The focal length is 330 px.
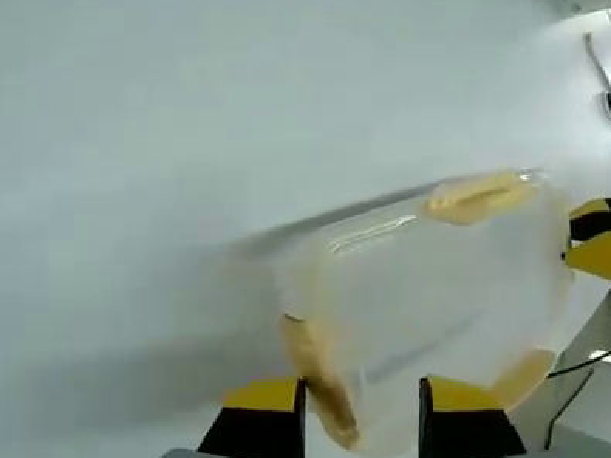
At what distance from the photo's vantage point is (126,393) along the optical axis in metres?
0.145

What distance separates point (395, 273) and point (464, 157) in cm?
10.9

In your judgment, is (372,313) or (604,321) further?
(604,321)

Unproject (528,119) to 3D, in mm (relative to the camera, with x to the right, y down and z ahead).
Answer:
(214, -110, 254)

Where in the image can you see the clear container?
(426, 308)

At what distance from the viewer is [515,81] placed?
0.250 m

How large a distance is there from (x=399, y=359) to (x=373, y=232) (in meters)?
0.084

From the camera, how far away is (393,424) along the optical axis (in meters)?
0.191

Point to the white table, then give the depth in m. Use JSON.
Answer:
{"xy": [186, 76], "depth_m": 0.160}

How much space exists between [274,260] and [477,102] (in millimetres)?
204

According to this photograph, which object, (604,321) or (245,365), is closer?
(245,365)

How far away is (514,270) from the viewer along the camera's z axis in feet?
0.763

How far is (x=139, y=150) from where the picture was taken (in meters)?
0.153

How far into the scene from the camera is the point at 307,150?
7.17 inches

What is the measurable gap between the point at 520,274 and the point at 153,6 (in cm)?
34.1

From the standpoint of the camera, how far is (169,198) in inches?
6.24

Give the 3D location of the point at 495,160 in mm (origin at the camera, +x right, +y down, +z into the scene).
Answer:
(155, -58, 234)

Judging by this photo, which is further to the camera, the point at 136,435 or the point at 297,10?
the point at 297,10

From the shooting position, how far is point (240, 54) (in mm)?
169

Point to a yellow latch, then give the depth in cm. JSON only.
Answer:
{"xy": [317, 378], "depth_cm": 10.4}
